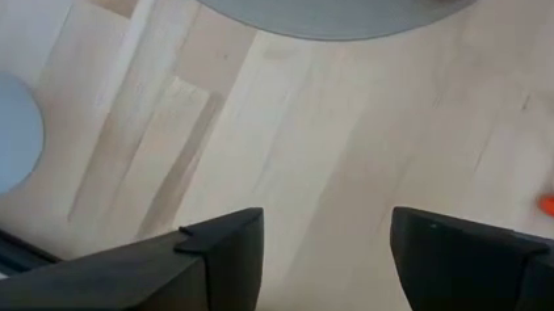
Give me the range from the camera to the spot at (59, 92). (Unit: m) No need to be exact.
0.33 m
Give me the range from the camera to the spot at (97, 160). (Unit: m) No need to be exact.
0.33 m
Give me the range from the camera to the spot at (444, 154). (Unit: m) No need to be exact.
0.31 m
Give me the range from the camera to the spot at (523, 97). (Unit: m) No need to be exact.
0.31 m
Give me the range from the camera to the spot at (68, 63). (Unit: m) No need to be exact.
0.33 m
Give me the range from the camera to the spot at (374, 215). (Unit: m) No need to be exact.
0.31 m
